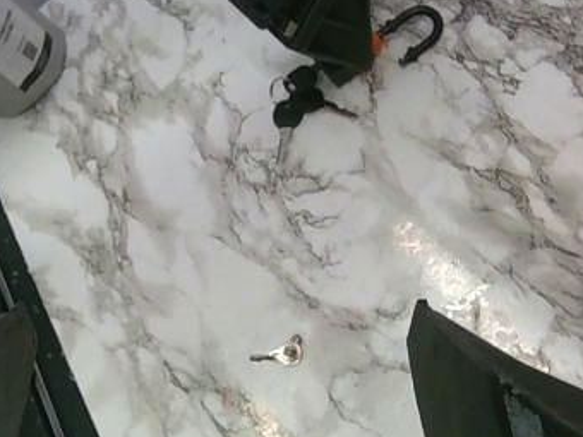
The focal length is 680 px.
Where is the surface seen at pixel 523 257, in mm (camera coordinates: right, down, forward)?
(130, 22, 385)

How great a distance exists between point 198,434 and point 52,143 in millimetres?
304

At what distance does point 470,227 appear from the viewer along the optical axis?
1.327ft

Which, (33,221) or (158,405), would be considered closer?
(158,405)

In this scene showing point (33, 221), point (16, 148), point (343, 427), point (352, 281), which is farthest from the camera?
point (16, 148)

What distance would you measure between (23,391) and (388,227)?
12.25 inches

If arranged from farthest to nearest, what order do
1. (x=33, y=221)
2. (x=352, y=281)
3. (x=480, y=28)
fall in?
(x=33, y=221) > (x=480, y=28) > (x=352, y=281)

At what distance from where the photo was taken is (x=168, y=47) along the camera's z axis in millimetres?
573

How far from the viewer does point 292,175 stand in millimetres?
470

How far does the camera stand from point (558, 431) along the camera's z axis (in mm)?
83

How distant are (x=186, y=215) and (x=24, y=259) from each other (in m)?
0.15

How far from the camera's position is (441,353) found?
0.418 feet

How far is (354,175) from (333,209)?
2.7 cm

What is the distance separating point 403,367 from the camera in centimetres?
38.5

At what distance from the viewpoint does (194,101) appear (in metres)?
0.54

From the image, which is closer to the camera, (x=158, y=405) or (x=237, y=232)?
(x=158, y=405)

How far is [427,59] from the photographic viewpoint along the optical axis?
465 mm

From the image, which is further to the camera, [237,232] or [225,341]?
[237,232]

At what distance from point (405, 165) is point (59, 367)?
286mm

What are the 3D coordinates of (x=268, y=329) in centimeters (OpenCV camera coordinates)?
(-1.5, 7.1, 42.8)

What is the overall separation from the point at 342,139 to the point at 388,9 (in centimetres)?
10.8

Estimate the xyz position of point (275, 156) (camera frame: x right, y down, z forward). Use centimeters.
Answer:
(-1.2, -4.3, 48.1)

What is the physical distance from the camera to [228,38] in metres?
0.55
